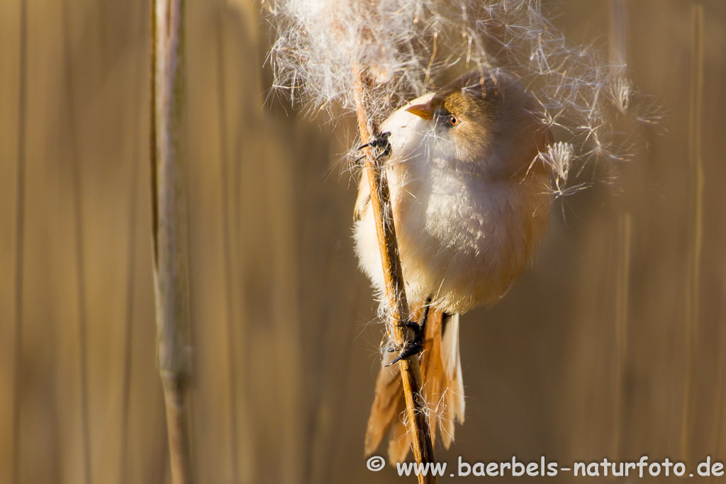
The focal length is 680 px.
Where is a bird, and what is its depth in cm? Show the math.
Pixel: (454, 228)
Edges: (399, 460), (492, 68)
Size in the image = √((492 − 399)² + (460 − 68)²) = 403 px
Actual size ≈ 12.5 cm
Distance = focal length × actual size ÷ size in the image = 680 × 12.5 ÷ 403 = 21.1 cm
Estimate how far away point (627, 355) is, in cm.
29.8
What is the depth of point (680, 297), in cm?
29.7
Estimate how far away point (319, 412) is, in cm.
29.0
